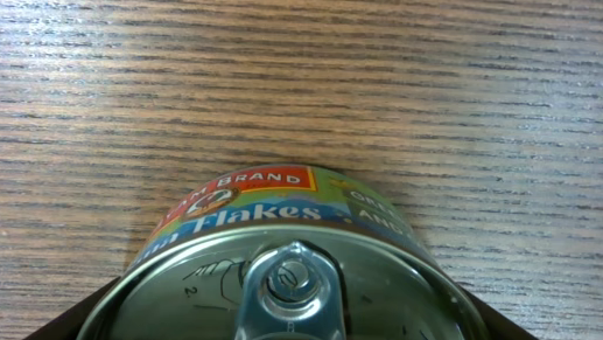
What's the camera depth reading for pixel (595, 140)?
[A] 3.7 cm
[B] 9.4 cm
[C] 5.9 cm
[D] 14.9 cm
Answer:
[B] 9.4 cm
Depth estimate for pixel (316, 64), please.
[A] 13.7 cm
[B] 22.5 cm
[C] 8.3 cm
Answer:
[C] 8.3 cm
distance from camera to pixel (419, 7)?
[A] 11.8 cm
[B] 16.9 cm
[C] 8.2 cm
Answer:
[C] 8.2 cm
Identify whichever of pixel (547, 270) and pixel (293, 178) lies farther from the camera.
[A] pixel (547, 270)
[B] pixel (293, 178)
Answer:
[A] pixel (547, 270)
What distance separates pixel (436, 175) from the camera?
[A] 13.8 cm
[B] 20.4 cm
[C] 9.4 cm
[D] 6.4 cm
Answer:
[C] 9.4 cm
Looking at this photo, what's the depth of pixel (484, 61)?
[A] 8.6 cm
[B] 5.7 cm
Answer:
[A] 8.6 cm
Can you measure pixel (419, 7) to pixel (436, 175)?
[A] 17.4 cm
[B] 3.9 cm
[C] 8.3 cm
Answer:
[B] 3.9 cm
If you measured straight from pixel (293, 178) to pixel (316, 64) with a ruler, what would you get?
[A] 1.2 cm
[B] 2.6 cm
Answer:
[B] 2.6 cm
